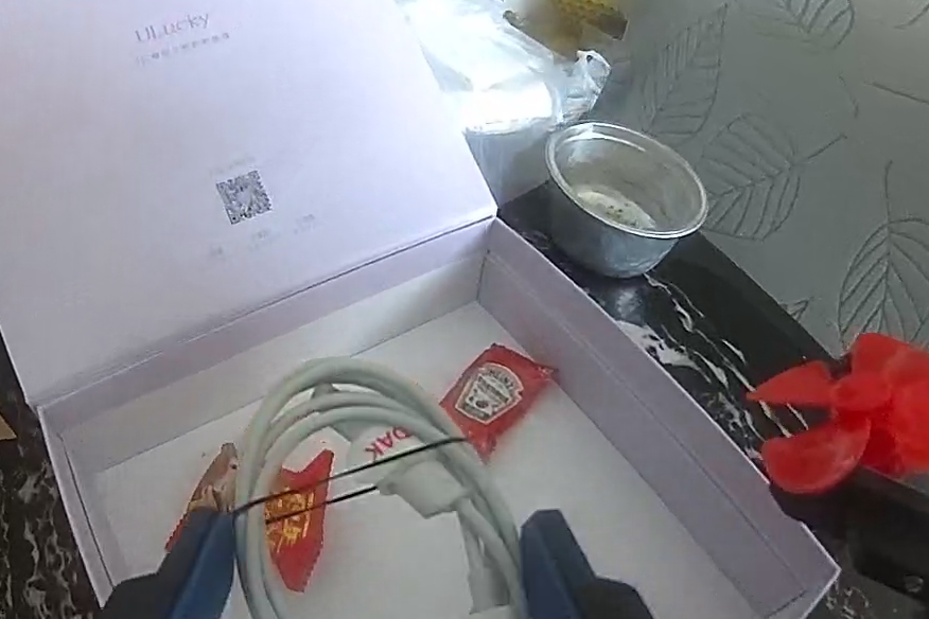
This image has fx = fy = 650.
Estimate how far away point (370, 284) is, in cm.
28.7
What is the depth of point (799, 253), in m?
0.424
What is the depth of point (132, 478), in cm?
26.8
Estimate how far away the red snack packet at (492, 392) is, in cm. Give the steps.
Actual size ≈ 3.4 cm
Edge pixels: (466, 370), (521, 417)
Size in the image = √((521 - 466)² + (417 - 370)²) = 72 px
Distance = focal length · actual size / size in the image = 650 · 3.4 / 72 = 30.7 cm
